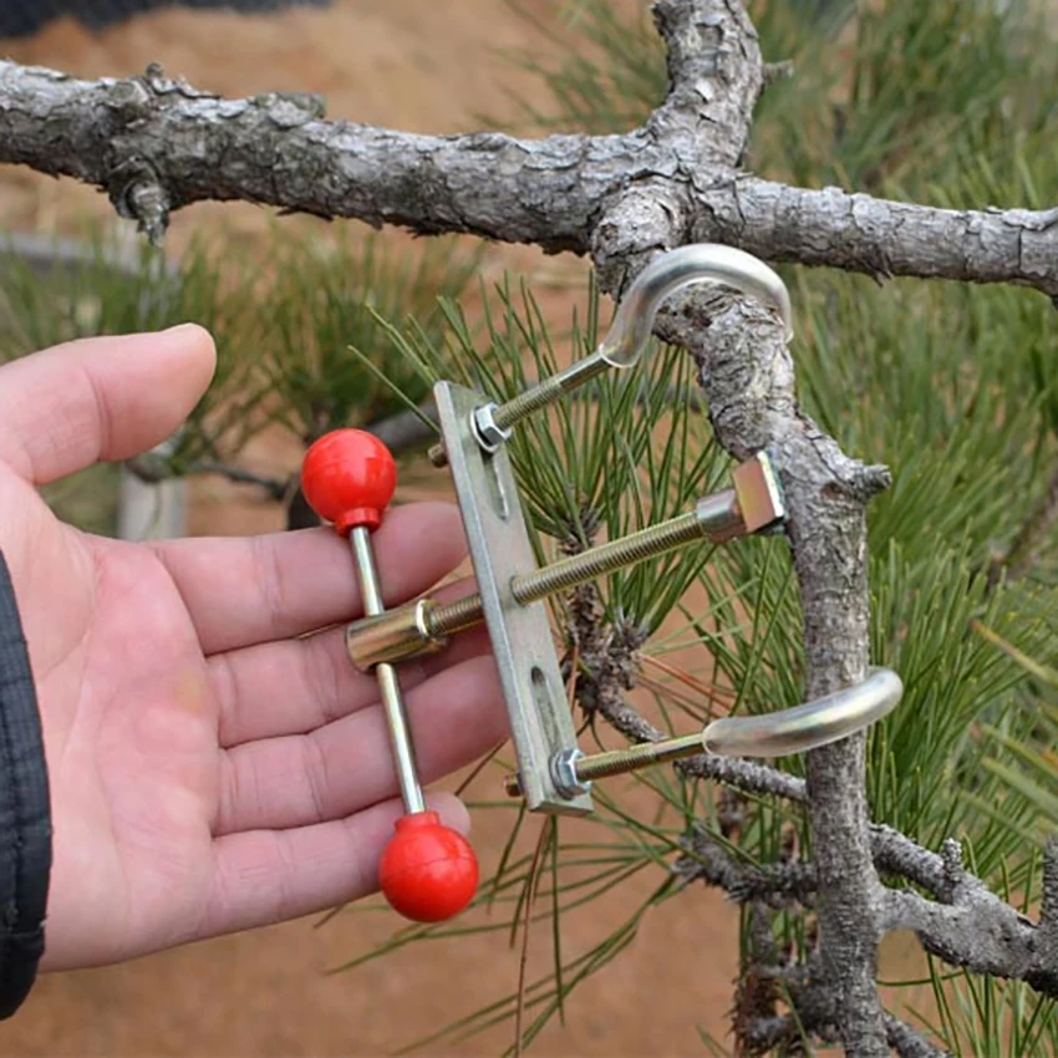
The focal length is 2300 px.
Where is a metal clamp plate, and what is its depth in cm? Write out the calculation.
Pixel: (500, 606)
Endpoints: (456, 386), (560, 812)
Span in the image = √((560 − 456)² + (812 − 386)²) = 439 px
True span ≈ 10.1 cm
Depth = focal length × true span / span in the image = 2300 × 10.1 / 439 = 52.9 cm
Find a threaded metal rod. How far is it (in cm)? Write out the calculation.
Pixel: (600, 560)
Endpoints: (431, 627), (737, 508)
Span in the image = √((737 − 431)² + (627 − 508)²) = 328 px
True span ≈ 7.0 cm
Depth = focal length × true span / span in the image = 2300 × 7.0 / 328 = 49.1 cm
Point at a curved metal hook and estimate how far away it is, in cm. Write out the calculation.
Pixel: (680, 278)
Endpoints: (600, 345), (767, 265)
Span in the image = √((767 − 600)² + (345 − 265)²) = 185 px
True span ≈ 3.8 cm
Depth = focal length × true span / span in the image = 2300 × 3.8 / 185 = 47.2 cm
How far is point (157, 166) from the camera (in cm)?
59.4
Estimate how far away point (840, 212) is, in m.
0.54
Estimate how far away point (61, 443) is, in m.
0.58
